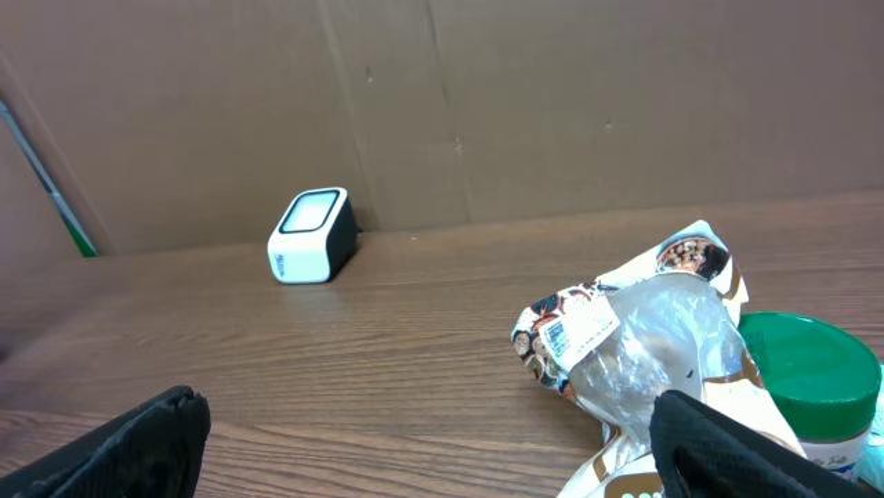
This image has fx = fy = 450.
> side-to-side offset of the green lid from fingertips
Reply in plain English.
17.9 cm to the right to line up with the green lid.
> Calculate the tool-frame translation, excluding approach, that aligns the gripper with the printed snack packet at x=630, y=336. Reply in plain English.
In the gripper frame, pointing the fingers straight at the printed snack packet at x=630, y=336 calls for a shift of 10.6 cm to the right and 7.8 cm down.
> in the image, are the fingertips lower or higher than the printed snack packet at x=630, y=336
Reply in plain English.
In the image, the fingertips appear lower than the printed snack packet at x=630, y=336.
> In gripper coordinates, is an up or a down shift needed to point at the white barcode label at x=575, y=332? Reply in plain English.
To aim directly at the white barcode label at x=575, y=332, the end effector must shift, in its own frame, down.
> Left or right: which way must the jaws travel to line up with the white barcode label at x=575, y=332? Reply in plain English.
Right!
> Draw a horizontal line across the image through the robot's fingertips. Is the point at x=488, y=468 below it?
Yes.
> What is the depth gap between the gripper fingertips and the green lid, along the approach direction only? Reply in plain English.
Roughly 9.7 cm.
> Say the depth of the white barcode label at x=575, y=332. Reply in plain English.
Maybe 27.5 cm.
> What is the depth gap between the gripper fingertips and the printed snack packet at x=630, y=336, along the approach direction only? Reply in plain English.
About 13.5 cm along the axis.
